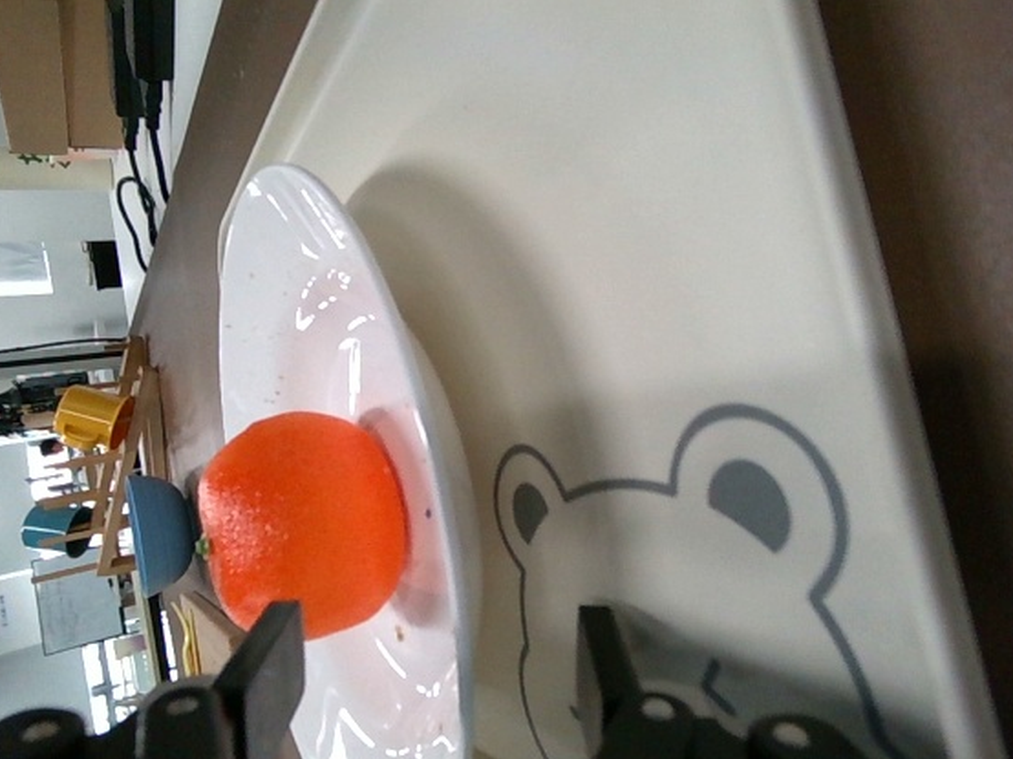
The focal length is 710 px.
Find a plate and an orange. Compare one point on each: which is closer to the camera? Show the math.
Plate: at (315, 341), depth ≈ 27.8 cm
Orange: at (304, 520), depth ≈ 21.1 cm
Depths: 21.1 < 27.8
Answer: orange
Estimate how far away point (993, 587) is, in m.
0.089
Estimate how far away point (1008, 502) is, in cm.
8.7
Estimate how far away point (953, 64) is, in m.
0.085
